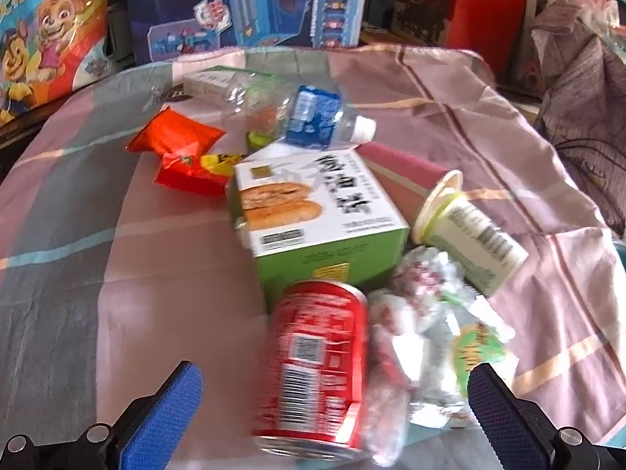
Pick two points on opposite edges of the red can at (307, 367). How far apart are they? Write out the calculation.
Physical span ≈ 5.1 cm
Edge pixels: (268, 363), (365, 374)
Span in pixels = √((365 − 268)² + (374 − 363)²) = 98 px
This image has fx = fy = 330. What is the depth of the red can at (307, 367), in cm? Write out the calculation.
Depth = focal length × physical span ÷ span in pixels = 330 × 5.1 ÷ 98 = 17.2 cm
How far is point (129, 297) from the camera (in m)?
0.219
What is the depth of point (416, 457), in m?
0.175
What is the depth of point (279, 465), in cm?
16.6
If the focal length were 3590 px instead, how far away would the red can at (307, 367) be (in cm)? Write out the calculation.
Depth = focal length × physical span ÷ span in pixels = 3590 × 5.1 ÷ 98 = 186.8 cm
